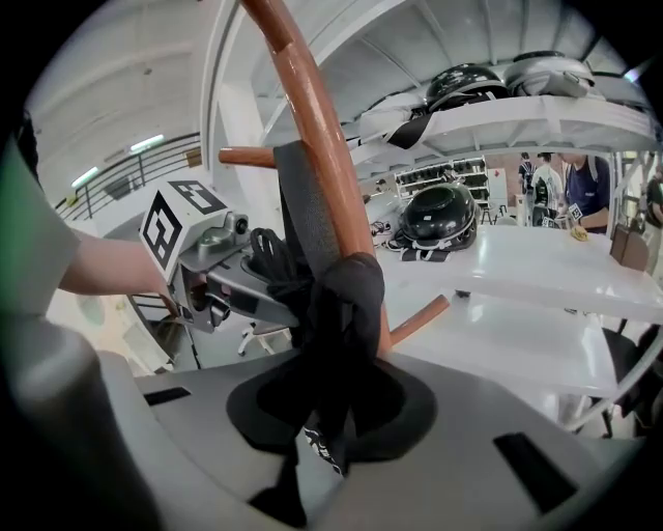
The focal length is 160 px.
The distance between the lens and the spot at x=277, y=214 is 1157 millimeters.
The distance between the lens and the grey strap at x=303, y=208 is 108 millimeters.
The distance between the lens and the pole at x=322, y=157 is 106 millimeters.
